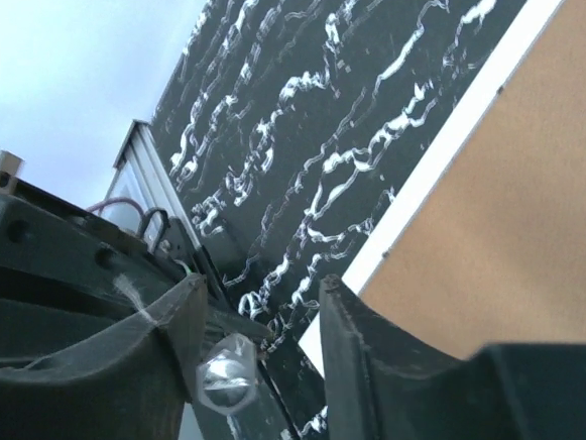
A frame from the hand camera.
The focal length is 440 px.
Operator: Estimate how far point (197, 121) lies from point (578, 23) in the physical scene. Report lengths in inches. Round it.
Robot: Around 17 in.
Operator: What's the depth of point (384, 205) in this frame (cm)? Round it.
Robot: Around 34 cm.
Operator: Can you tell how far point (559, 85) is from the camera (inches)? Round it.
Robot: Around 10 in.
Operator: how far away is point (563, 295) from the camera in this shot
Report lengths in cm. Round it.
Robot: Around 23 cm.
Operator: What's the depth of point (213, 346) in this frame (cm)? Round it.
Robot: Around 18 cm.
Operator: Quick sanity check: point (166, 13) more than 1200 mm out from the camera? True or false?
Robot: False.
